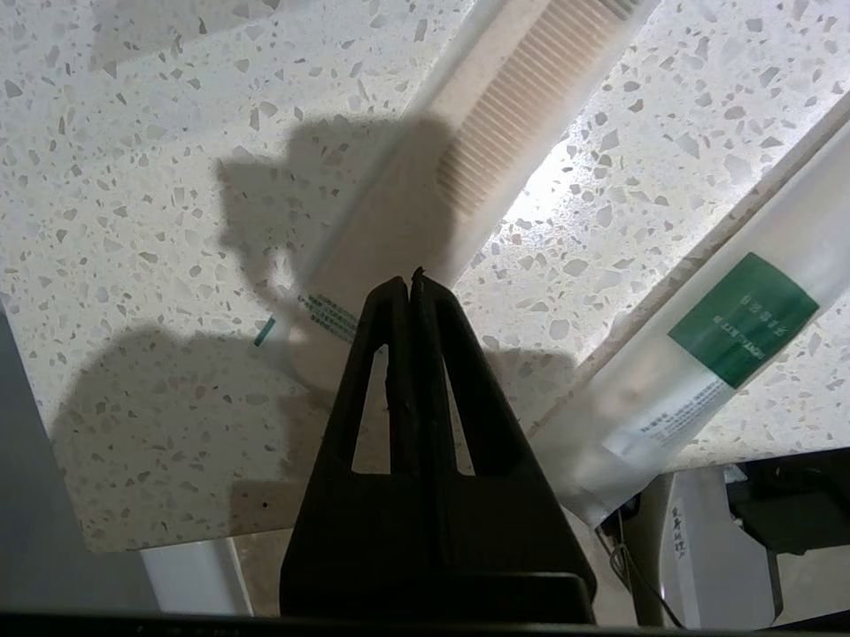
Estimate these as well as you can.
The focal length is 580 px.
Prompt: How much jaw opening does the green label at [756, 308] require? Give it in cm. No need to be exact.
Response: 3 cm

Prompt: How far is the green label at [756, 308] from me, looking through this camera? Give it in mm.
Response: 138 mm

